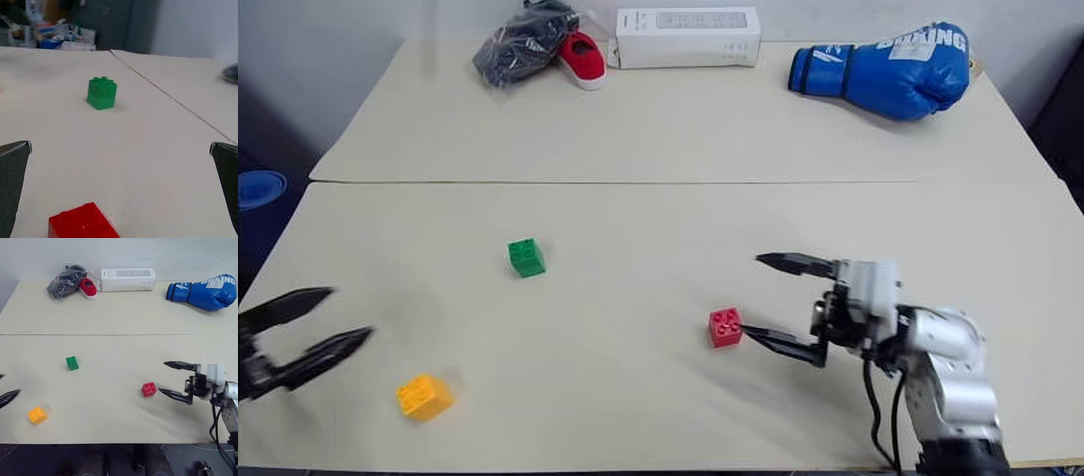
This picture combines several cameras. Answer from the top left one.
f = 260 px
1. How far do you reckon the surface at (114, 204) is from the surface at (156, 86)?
roughly 34.9cm
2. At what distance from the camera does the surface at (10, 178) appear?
roughly 7.9cm
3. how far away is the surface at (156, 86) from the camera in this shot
roughly 52.4cm
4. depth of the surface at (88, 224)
roughly 14.4cm
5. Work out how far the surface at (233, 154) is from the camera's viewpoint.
roughly 8.7cm
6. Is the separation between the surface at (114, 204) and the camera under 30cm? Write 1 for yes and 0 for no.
1
